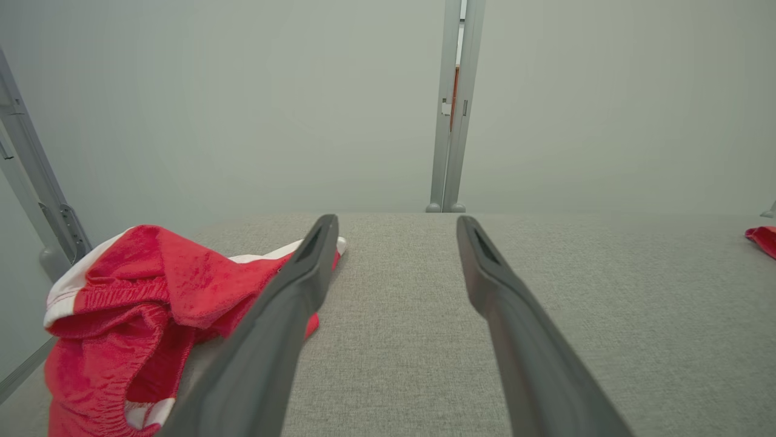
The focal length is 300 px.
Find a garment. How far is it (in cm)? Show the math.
Location: (154, 295)
Endpoints: (77, 262), (190, 350)
Size in the image = sqrt((190 - 77)**2 + (350 - 262)**2) = 143 px
Actual size ~ 10.3 cm
Depth = focal length * actual size / size in the image = 300 * 10.3 / 143 = 21.6 cm
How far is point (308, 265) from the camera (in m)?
0.081
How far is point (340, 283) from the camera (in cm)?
30.9
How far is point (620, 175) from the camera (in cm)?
76.2
